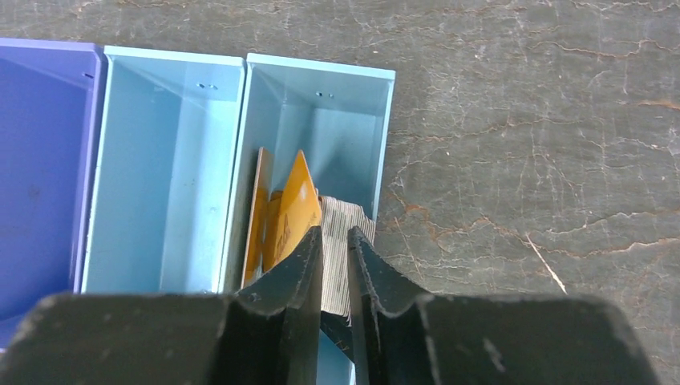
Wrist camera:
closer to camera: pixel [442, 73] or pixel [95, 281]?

pixel [95, 281]

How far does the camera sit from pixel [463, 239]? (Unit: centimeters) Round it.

24

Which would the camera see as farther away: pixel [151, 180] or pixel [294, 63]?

pixel [151, 180]

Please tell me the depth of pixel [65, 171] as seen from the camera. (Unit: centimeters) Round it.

24

